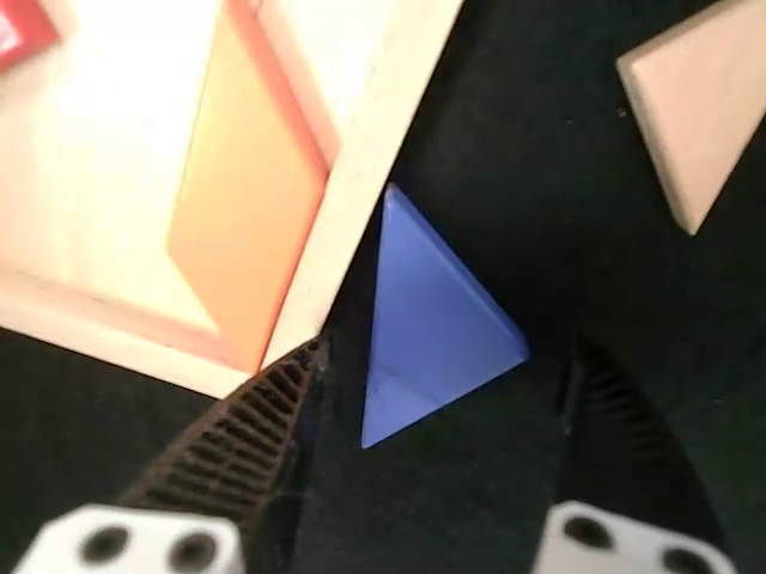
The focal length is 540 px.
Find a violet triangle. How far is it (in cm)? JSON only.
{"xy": [426, 318], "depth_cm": 12.1}
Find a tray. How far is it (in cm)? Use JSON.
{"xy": [383, 156], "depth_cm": 10.2}
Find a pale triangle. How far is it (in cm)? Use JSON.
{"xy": [695, 108], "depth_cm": 9.7}
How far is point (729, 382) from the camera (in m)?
0.129
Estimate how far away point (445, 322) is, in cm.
12.1
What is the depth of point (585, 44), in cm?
9.5
